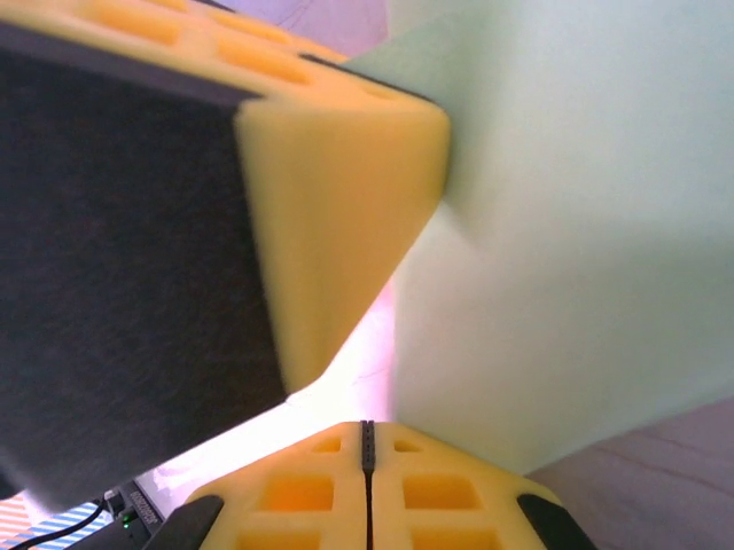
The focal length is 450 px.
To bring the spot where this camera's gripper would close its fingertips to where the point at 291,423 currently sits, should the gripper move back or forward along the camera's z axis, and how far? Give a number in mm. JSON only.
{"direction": "forward", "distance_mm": 38}

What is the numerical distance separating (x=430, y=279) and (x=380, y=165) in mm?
32

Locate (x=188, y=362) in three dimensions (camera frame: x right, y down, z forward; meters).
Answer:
(-0.018, 0.009, 0.046)

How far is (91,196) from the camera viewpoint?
0.108 ft

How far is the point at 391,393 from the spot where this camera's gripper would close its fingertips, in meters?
0.012

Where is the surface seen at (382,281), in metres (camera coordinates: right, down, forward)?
(0.003, 0.001, 0.060)

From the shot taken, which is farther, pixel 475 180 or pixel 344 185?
pixel 475 180

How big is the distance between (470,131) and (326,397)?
75 millimetres

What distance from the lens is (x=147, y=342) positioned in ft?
0.140

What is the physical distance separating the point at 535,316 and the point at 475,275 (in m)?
0.011

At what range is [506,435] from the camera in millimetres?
73

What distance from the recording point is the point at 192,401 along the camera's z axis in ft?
0.162

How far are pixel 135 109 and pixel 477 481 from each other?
0.063 metres

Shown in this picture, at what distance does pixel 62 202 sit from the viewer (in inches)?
1.28

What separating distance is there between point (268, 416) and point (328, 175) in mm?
117

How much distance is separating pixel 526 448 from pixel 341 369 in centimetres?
4.7

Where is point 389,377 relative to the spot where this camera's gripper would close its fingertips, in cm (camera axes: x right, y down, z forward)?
(0.4, -1.4, 0.0)

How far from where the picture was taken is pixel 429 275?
0.077m

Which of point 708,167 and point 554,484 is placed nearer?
point 708,167

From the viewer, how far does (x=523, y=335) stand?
0.067 meters

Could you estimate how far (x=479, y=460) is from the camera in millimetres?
73

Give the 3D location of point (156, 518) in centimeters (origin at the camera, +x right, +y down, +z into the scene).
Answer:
(-14.7, 17.3, 31.9)

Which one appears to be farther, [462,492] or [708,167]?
[462,492]

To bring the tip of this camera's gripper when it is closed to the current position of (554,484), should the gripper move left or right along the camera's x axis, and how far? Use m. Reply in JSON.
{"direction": "right", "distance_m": 0.029}

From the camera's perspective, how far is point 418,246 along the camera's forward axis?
7.7cm
